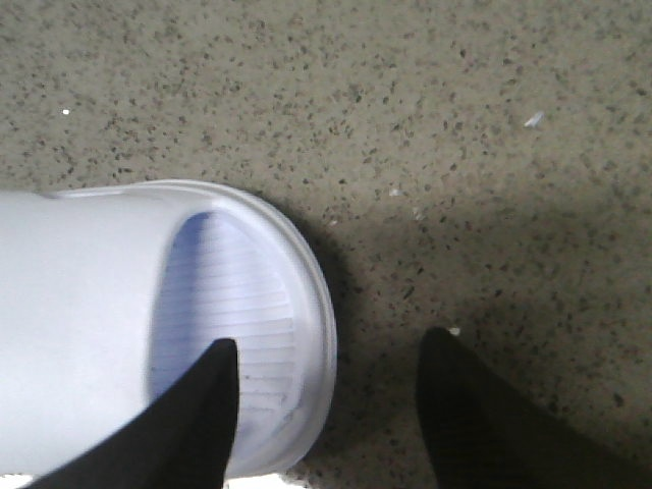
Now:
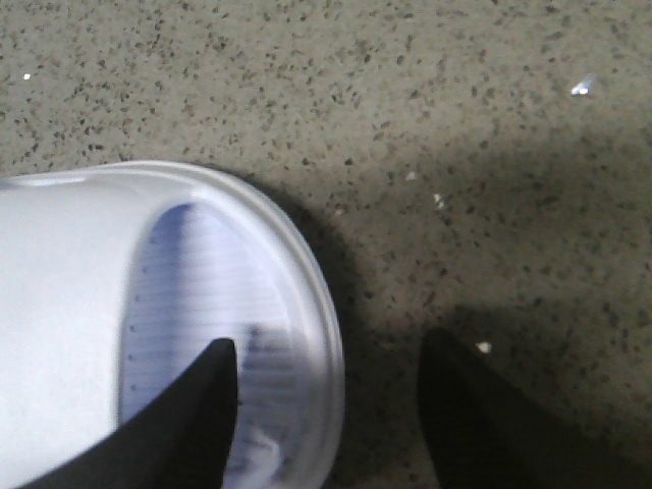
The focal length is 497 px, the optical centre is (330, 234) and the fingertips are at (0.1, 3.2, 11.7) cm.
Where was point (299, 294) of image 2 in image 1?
[303, 288]
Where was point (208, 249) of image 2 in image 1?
[223, 250]
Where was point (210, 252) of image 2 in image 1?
[225, 252]
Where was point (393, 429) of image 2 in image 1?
[377, 402]
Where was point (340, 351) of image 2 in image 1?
[334, 336]
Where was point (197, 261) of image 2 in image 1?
[213, 260]
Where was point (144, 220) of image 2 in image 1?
[173, 223]
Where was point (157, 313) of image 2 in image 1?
[176, 305]
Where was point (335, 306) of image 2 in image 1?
[332, 298]
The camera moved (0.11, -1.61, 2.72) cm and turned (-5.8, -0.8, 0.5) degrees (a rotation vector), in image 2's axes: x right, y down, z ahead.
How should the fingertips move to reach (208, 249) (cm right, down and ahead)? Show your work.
In image 1: (223, 250)
Lens distortion: small
With the camera's turn undone = (223, 250) rotated by (5.8, 0.8, -0.5) degrees = (230, 201)
Disparity in y = 201 - 249 = -48 px
Pixels from centre = 201 - 234 = -33 px
Depth = (focal length · move down - pixels from centre · move ahead) / disparity = (497 · (-1.61) - (-33) · 2.72) / (-48) = (-800.17 - (-89.76)) / (-48) = -710.41 / (-48) = 14.8 cm
Right of the camera = (x - centre x) · depth / focal length = (208 - 330) · 14.8 / 497 = -3.6 cm
Down from the camera = (y - centre y) · depth / focal length = (249 - 234) · 14.8 / 497 = 0.4 cm
Offset = (right, down, depth) - fingertips = (-3.6, 0.4, 14.8) - (0.1, 3.2, 11.7) = (-3.7, -2.8, 3.1) cm
If I closed now, would that point be between the fingertips? no
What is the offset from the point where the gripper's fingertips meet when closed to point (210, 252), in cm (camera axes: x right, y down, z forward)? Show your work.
In image 1: (225, 252)
Lens distortion: small
With the camera's turn undone = (225, 252) rotated by (5.8, 0.8, -0.5) degrees = (232, 203)
Disparity in y = 203 - 252 = -49 px
Pixels from centre = 203 - 234 = -31 px
Depth = (focal length · move down - pixels from centre · move ahead) / disparity = (497 · (-1.61) - (-31) · 2.72) / (-49) = (-800.17 - (-84.32)) / (-49) = -715.85 / (-49) = 14.6 cm
Right of the camera = (x - centre x) · depth / focal length = (210 - 330) · 14.6 / 497 = -3.5 cm
Down from the camera = (y - centre y) · depth / focal length = (252 - 234) · 14.6 / 497 = 0.5 cm
Offset = (right, down, depth) - fingertips = (-3.5, 0.5, 14.6) - (0.1, 3.2, 11.7) = (-3.6, -2.7, 2.9) cm
If I closed now, would that point be between the fingertips? no
